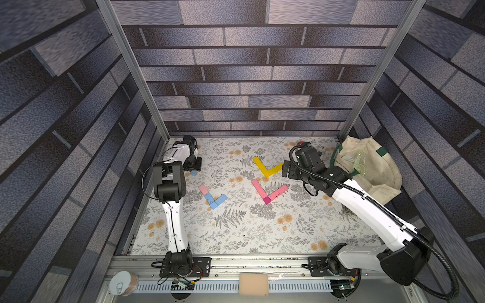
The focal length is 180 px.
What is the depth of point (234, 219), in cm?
88.4
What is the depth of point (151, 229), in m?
0.86
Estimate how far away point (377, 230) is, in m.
0.45
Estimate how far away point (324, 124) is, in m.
1.21
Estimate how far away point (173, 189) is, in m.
0.62
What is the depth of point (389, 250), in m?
0.47
